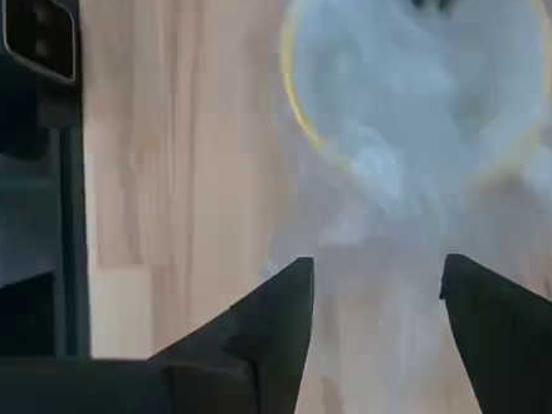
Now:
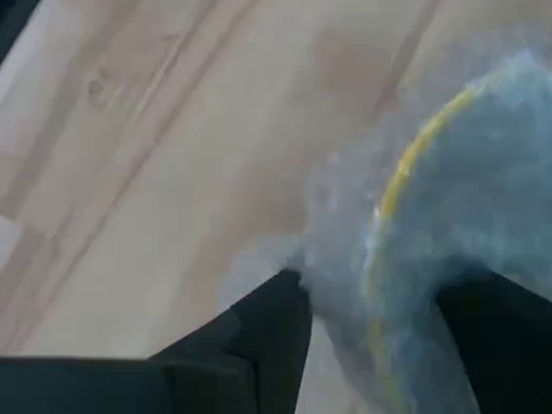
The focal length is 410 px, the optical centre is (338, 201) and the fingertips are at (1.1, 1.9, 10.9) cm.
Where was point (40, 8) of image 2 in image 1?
[86, 134]
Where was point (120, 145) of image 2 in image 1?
[172, 187]
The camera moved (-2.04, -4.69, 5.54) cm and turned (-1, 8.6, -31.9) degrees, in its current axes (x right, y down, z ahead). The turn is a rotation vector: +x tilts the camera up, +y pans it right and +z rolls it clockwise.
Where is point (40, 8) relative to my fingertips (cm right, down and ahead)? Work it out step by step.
In image 1: (86, 134)
Lens distortion: small
Corrected for the turn = (86, 134) rotated by (1, -8.6, 31.9) degrees = (81, -35)
Shift in y = -35 - 8 = -43 px
Pixels from centre = -35 - 201 = -236 px
Depth = (focal length * move down - pixels from centre * move ahead) / shift = (410 * (-4.69) - (-236) * 5.54) / (-43) = (-1922.9 - (-1307.44)) / (-43) = -615.46 / (-43) = 14.3 cm
Right of the camera = (x - centre x) * depth / focal length = (40 - 338) * 14.3 / 410 = -10.4 cm
Down from the camera = (y - centre y) * depth / focal length = (8 - 201) * 14.3 / 410 = -6.7 cm
From the fingertips = (right, down, depth) - fingertips = (-10.4, -6.7, 14.3) - (1.1, 1.9, 10.9) = (-11.5, -8.6, 3.4) cm
Between the fingers? no
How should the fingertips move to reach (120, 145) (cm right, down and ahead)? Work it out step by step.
In image 1: (172, 187)
Lens distortion: small
Corrected for the turn = (172, 187) rotated by (1, -8.6, 31.9) degrees = (136, 69)
Shift in y = 69 - 145 = -76 px
Pixels from centre = 69 - 201 = -132 px
Depth = (focal length * move down - pixels from centre * move ahead) / shift = (410 * (-4.69) - (-132) * 5.54) / (-76) = (-1922.9 - (-731.28)) / (-76) = -1191.62 / (-76) = 15.7 cm
Right of the camera = (x - centre x) * depth / focal length = (120 - 338) * 15.7 / 410 = -8.3 cm
Down from the camera = (y - centre y) * depth / focal length = (145 - 201) * 15.7 / 410 = -2.1 cm
From the fingertips = (right, down, depth) - fingertips = (-8.3, -2.1, 15.7) - (1.1, 1.9, 10.9) = (-9.4, -4.0, 4.8) cm
Between the fingers? no
